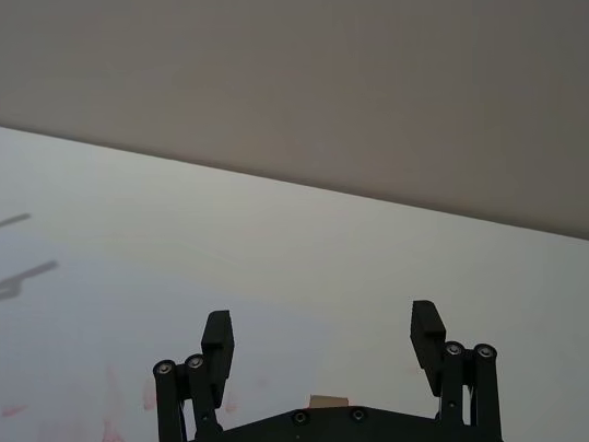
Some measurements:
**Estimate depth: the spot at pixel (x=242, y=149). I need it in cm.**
~44.7 cm

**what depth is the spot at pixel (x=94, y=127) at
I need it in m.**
~0.510 m

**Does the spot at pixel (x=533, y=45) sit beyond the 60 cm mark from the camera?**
no

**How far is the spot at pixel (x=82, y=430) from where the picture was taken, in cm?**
~24.0 cm

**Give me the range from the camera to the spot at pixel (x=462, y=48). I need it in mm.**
~321 mm

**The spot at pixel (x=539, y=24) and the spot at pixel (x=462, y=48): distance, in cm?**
~5.4 cm

